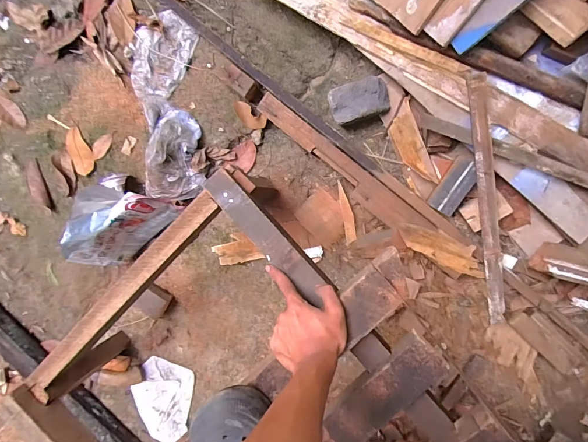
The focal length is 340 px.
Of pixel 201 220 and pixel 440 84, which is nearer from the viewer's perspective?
pixel 201 220

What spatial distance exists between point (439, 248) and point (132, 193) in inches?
25.31

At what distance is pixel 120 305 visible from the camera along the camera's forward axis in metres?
0.588

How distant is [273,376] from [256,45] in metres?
0.679

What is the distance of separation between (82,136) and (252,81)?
1.483ft

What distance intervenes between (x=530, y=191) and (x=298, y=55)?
1.814ft

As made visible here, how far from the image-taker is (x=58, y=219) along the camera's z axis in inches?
34.08

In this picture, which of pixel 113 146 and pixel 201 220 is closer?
pixel 201 220

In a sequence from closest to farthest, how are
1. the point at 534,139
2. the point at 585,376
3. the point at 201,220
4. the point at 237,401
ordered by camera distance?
1. the point at 237,401
2. the point at 201,220
3. the point at 534,139
4. the point at 585,376

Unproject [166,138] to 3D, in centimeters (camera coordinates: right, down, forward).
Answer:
(-28.3, -18.4, 76.4)

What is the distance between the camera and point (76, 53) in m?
0.819

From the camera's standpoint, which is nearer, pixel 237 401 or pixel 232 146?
pixel 237 401

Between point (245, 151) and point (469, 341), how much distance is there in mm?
674

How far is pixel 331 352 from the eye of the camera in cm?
43.1

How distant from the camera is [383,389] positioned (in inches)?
19.41

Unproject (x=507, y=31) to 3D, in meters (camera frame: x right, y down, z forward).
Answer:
(0.376, -0.334, 0.604)

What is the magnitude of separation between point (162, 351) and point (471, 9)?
95.9 centimetres

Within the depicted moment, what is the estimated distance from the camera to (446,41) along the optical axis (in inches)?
23.96

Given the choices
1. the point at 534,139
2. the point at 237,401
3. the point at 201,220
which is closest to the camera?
the point at 237,401

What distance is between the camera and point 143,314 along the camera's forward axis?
83.6 centimetres

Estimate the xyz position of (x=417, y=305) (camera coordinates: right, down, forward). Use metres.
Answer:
(0.280, 0.192, 0.786)

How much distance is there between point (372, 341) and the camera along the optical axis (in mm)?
510

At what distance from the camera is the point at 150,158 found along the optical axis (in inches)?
29.93
